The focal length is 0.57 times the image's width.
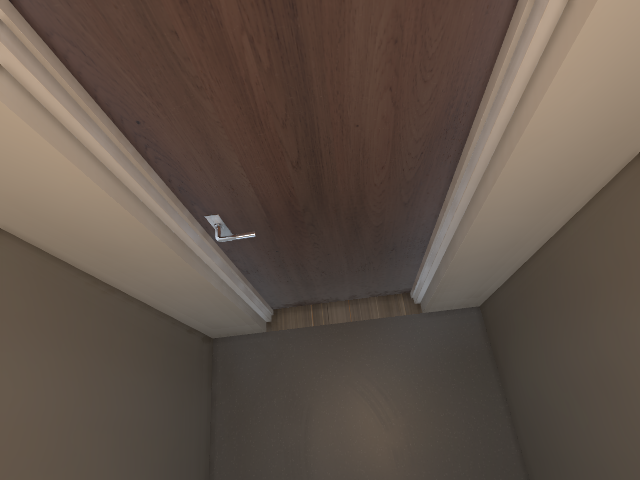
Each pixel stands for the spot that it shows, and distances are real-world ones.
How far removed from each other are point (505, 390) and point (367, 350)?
0.671 meters

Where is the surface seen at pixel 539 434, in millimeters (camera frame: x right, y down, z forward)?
(873, 774, 1482)

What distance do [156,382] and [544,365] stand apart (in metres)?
1.452

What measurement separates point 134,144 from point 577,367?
4.596 ft

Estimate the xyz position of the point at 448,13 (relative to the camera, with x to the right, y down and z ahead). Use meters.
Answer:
(0.213, -0.375, 0.617)

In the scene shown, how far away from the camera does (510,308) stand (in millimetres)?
1595

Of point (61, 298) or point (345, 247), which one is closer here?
point (61, 298)

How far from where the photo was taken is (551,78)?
616mm

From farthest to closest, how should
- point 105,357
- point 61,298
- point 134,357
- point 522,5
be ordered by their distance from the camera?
point 134,357 > point 105,357 > point 61,298 > point 522,5

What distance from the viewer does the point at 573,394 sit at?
1.207 metres

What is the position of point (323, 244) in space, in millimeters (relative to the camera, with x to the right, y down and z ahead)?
(13, 17, 1376)

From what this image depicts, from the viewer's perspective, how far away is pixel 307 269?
5.200 feet

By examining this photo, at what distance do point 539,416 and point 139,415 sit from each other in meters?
1.497

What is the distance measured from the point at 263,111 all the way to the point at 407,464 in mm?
1677

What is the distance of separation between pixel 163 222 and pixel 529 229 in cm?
107.4

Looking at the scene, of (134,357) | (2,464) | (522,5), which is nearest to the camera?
(522,5)

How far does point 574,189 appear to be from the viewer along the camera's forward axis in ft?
3.105

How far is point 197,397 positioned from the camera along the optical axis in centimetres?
176.0

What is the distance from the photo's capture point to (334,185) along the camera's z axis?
1037mm

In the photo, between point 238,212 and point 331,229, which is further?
point 331,229

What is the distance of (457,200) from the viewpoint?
1.078 meters

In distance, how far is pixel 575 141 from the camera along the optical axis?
2.518 ft
